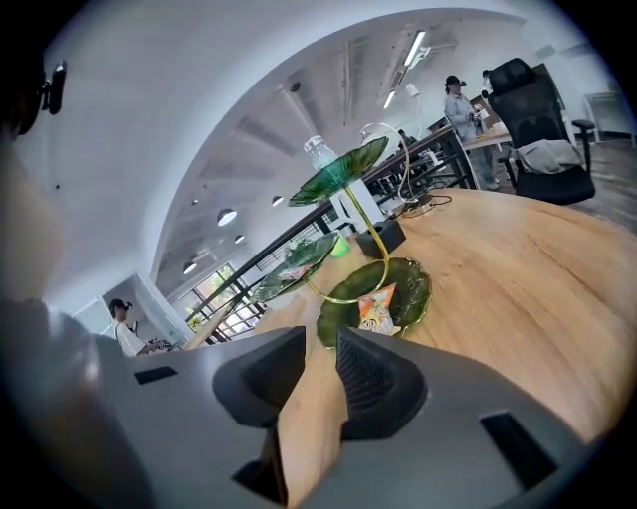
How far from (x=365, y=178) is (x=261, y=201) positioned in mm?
5681

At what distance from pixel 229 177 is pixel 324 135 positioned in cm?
380.2

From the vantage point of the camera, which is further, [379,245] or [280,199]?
[280,199]

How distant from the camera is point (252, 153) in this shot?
3.73m

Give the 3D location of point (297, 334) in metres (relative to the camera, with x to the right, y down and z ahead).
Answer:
(-0.015, 0.053, 0.091)

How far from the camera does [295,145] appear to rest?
469.3 centimetres

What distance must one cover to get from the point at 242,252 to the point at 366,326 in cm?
690.5

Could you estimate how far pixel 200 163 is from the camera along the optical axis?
1.19 metres

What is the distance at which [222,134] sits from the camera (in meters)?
1.07

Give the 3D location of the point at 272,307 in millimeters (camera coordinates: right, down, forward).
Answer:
(-210, 239, 631)

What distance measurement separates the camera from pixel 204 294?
4826 millimetres

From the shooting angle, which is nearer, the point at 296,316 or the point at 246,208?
the point at 296,316

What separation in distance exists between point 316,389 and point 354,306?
7.40 inches

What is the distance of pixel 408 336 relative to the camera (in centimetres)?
20.1

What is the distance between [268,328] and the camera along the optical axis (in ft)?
1.69

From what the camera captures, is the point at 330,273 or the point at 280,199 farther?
the point at 280,199

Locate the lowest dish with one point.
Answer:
(410, 283)

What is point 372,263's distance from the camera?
0.39 metres
